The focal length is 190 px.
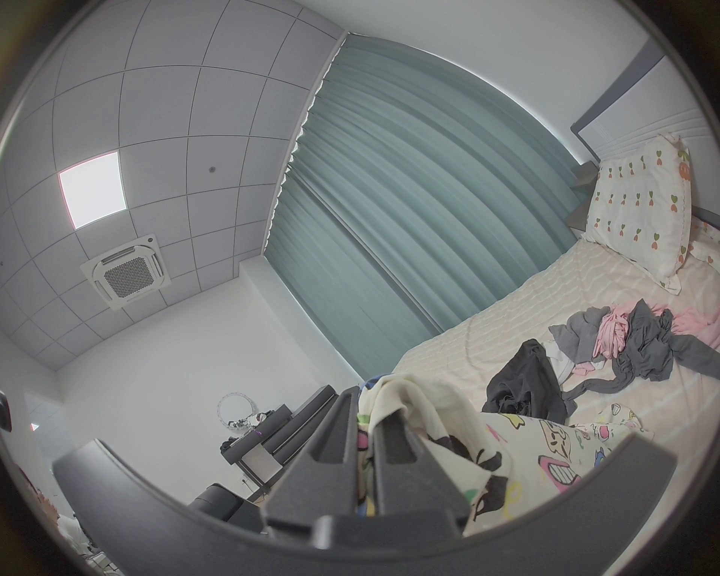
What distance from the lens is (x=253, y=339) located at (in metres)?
2.76

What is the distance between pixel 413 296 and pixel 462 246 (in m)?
0.64

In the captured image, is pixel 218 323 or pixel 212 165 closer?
pixel 212 165

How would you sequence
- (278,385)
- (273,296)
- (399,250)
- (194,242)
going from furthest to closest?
(273,296) → (278,385) → (194,242) → (399,250)

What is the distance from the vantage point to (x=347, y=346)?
2.73 m

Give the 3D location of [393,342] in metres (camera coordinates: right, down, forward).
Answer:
(0.398, 0.627, 2.168)

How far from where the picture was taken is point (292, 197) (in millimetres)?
2258

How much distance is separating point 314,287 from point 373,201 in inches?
57.80

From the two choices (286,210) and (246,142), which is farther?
(286,210)

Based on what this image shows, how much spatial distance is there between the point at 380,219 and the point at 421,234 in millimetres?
406

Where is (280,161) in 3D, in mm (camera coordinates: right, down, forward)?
(-963, -1540, 2008)

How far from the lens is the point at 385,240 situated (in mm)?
1737

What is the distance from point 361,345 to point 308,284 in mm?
1143

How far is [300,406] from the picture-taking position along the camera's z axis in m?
2.46

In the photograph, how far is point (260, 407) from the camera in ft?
7.39

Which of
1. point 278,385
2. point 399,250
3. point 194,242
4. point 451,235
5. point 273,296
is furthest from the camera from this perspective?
point 273,296

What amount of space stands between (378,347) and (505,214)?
1929 mm

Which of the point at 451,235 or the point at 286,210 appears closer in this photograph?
the point at 451,235

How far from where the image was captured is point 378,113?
1.27 metres

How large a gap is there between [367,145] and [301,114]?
96.8cm

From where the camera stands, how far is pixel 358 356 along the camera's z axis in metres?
2.68

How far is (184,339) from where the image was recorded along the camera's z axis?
219.6 centimetres

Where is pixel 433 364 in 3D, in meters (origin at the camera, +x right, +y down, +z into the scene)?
(0.460, 0.472, 1.110)
